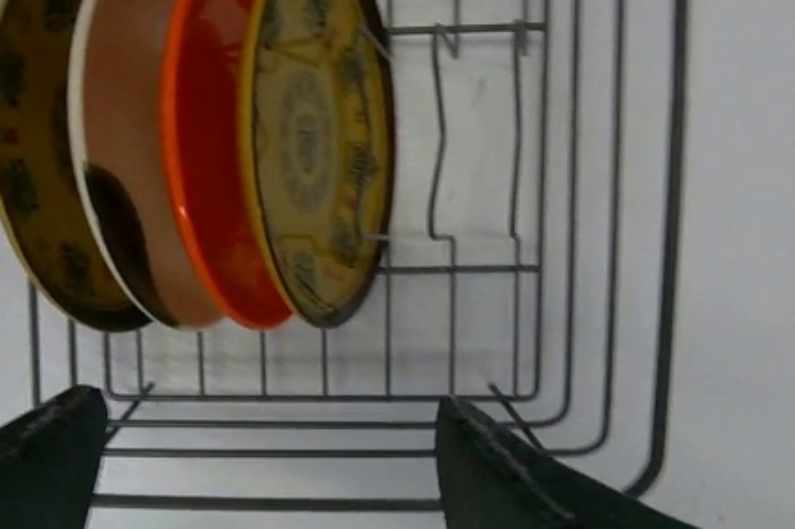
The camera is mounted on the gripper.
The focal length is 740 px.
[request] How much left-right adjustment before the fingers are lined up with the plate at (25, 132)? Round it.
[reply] Laterally, the plate at (25, 132) lies away from the gripper tips by 9 centimetres to the left.
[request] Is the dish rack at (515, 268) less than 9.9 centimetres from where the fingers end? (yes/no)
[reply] no
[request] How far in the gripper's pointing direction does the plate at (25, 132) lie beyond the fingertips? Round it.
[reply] Ignoring sideways offset, the plate at (25, 132) is ahead of the fingertips along the gripper's axis by 13 centimetres.
